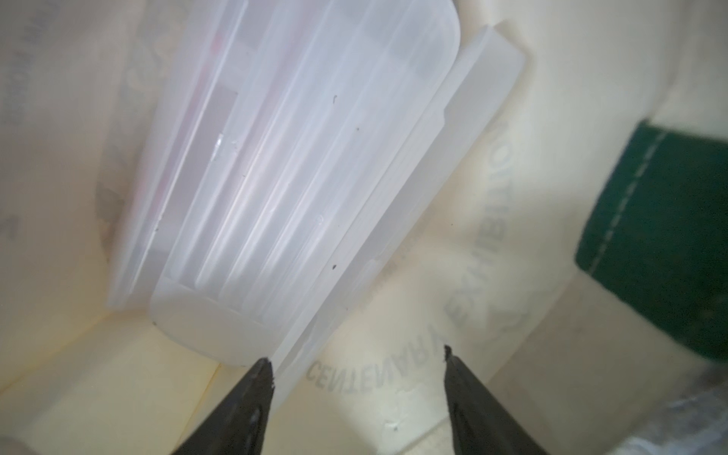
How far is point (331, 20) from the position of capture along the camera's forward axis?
0.118 metres

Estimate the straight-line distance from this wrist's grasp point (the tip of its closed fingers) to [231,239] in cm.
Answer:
10.1

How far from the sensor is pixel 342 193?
14.2 centimetres

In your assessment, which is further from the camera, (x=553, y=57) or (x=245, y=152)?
(x=245, y=152)

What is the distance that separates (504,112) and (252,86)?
0.383 ft

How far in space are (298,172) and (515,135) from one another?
0.103 meters

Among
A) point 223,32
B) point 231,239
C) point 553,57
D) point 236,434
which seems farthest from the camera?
point 231,239

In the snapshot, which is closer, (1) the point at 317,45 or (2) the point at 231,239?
(1) the point at 317,45

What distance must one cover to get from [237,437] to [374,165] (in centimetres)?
11.5

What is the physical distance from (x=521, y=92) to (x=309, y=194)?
107mm

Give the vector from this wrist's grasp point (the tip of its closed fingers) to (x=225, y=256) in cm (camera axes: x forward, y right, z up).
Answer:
(5.7, -8.0, 3.3)

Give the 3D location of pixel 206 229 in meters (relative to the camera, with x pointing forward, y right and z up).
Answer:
(0.146, -0.087, -0.002)

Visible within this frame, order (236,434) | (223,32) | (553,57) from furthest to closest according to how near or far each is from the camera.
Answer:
1. (223,32)
2. (553,57)
3. (236,434)

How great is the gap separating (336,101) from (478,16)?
0.070m

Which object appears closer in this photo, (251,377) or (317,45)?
(251,377)

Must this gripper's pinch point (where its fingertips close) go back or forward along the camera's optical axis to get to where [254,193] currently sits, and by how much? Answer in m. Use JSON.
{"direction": "forward", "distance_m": 0.046}

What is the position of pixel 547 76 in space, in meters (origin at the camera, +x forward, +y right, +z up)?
(0.093, 0.069, 0.051)

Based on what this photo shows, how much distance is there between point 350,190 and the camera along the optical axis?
14.2cm

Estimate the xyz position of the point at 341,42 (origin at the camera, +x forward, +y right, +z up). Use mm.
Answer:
(120, -8, 80)

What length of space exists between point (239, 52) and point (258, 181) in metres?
0.057

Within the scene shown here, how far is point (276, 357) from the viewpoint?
0.519 feet

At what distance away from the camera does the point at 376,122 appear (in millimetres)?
130

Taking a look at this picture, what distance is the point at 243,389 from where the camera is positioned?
0.076 meters

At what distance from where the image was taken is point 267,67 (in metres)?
0.122

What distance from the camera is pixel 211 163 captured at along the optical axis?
0.135 meters

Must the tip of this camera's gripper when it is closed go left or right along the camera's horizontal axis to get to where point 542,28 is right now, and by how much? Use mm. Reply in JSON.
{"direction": "right", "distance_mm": 67}

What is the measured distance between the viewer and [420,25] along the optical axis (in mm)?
116
